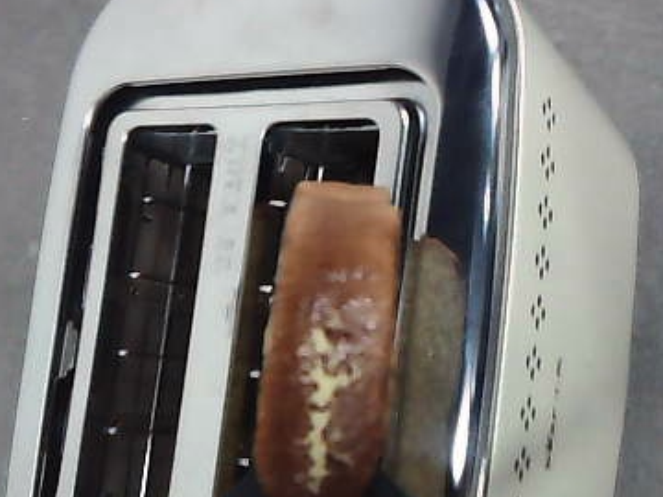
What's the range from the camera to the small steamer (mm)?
No small steamer in this image.
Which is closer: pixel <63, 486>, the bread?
bread
